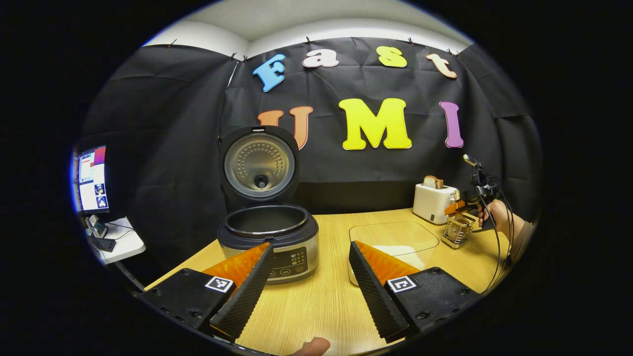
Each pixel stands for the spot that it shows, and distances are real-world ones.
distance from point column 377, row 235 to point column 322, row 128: 583 mm
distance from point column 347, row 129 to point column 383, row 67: 490 mm
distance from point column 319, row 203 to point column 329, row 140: 352 mm
